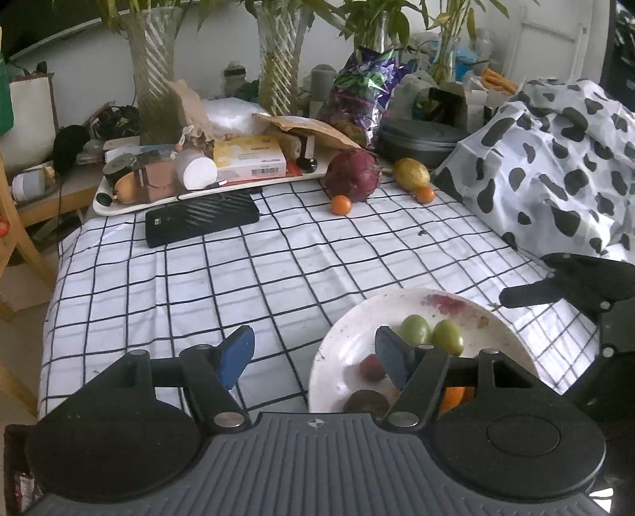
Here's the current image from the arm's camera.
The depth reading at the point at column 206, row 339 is 23.7 centimetres.
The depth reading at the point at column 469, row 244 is 37.2 centimetres.
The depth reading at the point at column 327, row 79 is 75.7 centimetres.
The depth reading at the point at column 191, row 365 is 8.5 centimetres.
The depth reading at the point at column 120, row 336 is 22.3 centimetres.
